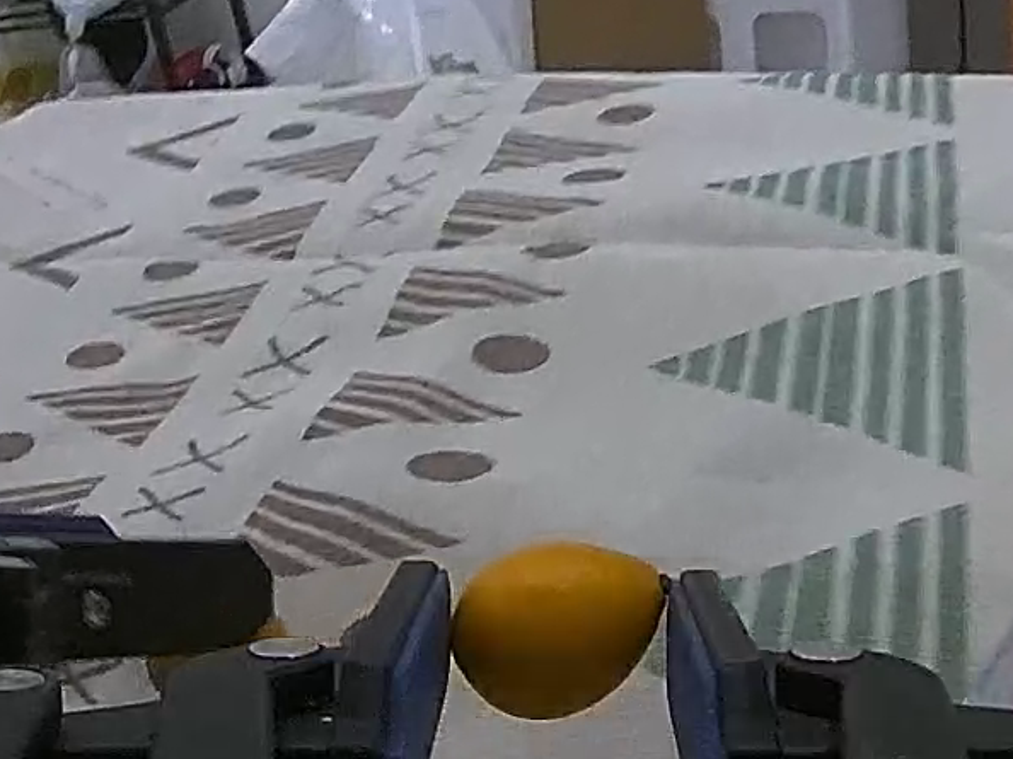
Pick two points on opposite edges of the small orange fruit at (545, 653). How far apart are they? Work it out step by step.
Real size ≈ 1.9 cm
Endpoints: (526, 718), (579, 543)
Size in pixels = √((579 - 526)² + (718 - 543)²) = 183 px
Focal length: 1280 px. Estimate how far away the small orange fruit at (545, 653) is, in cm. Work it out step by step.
Distance from the camera = focal length · real size / size in pixels = 1280 · 1.9 / 183 = 13.3 cm
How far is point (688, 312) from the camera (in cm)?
31.9
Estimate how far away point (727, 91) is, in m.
0.43
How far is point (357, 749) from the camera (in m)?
0.09
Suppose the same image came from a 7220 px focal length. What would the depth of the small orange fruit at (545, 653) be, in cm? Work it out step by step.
Distance from the camera = focal length · real size / size in pixels = 7220 · 1.9 / 183 = 75.0 cm
